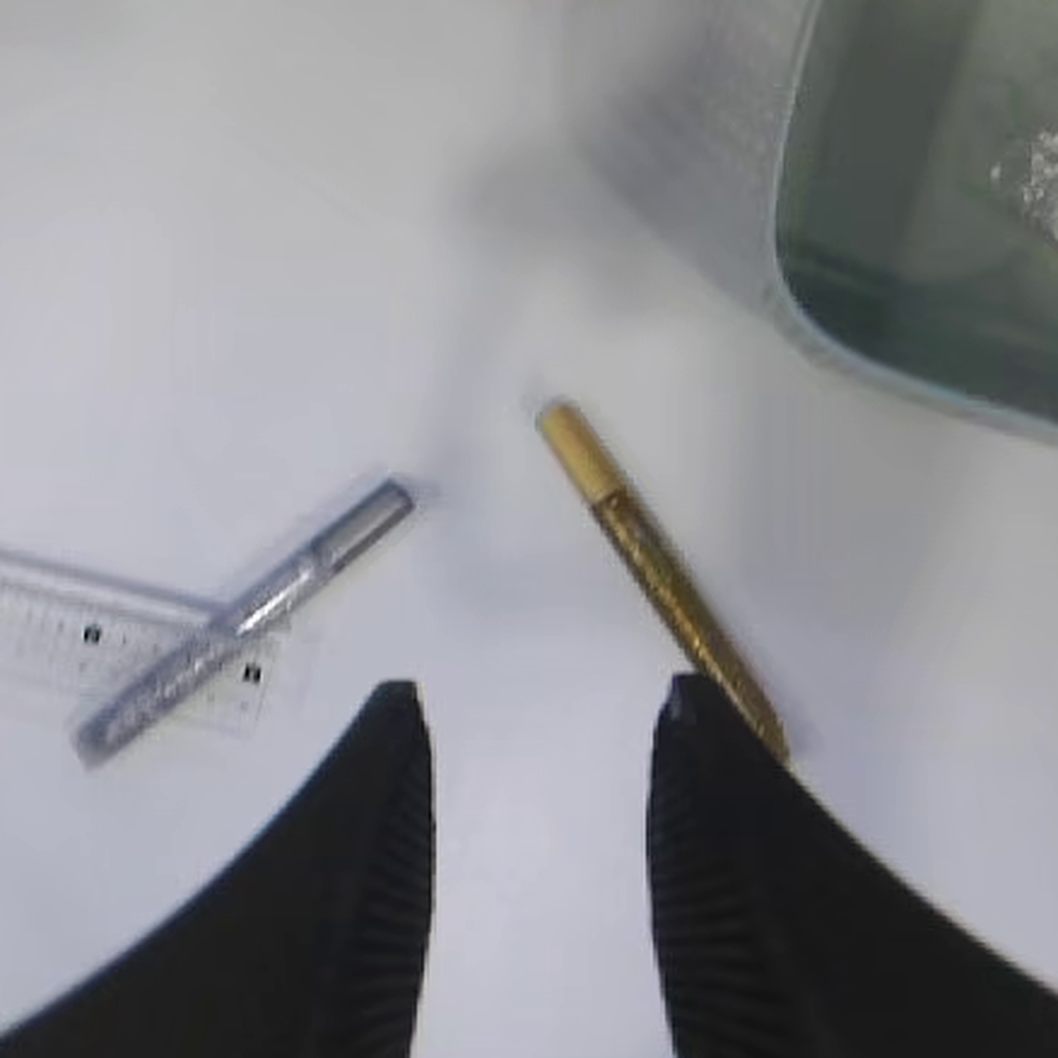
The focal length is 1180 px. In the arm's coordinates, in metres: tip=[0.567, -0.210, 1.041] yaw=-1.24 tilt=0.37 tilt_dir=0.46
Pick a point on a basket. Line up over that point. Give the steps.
Basket: at (1025, 194)
Where the gripper would land: (560, 501)
Gap right in the image ~ 0.142 m
Gap up in the image ~ 0.094 m
Image right, in the arm's axes = (cos(yaw), sin(yaw)) = (cos(-1.24), sin(-1.24)) = (0.325, -0.946)
Image up, in the arm's axes = (-sin(yaw), cos(yaw)) = (0.946, 0.325)
Move = gap right * image right + gap up * image up = 0.142 * (0.325, -0.946) + 0.094 * (0.946, 0.325) = (0.135, -0.104) m
Goal = tip + move = (0.567, -0.210) + (0.135, -0.104) = (0.702, -0.314) m
Length of the move = sqrt(0.135**2 + (-0.104)**2) = 0.170 m
Lined up before the move (within 0.02 m)? 0.170 >= 0.02, so no
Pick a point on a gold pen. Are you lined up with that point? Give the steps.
Gold pen: at (654, 572)
Where the gripper would land: (560, 501)
Gap right in the image ~ 0.029 m
Gap up in the image ~ -0.021 m
Image right, in the arm's axes = (cos(yaw), sin(yaw)) = (cos(-1.24), sin(-1.24)) = (0.325, -0.946)
Image up, in the arm's axes = (-sin(yaw), cos(yaw)) = (0.946, 0.325)
Move = gap right * image right + gap up * image up = 0.029 * (0.325, -0.946) + (-0.021) * (0.946, 0.325) = (-0.010, -0.034) m
Goal = tip + move = (0.567, -0.210) + (-0.010, -0.034) = (0.557, -0.244) m
Length of the move = sqrt((-0.010)**2 + (-0.034)**2) = 0.035 m
Lined up (within 0.02 m)? 0.035 >= 0.02, so no
